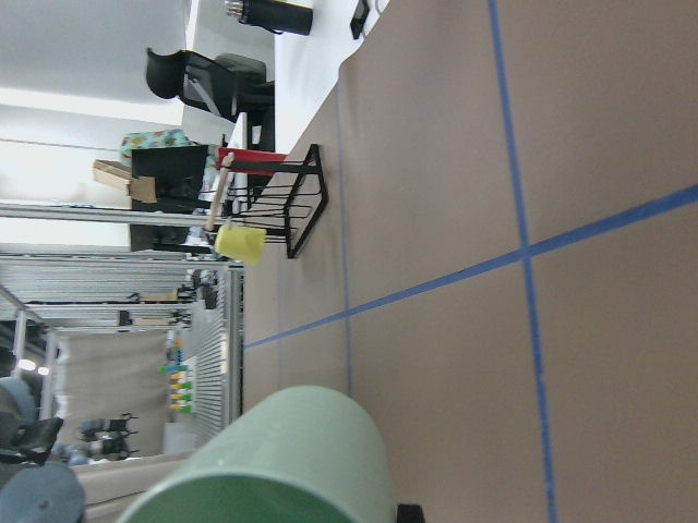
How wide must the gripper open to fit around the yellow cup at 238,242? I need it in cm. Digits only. 8.7
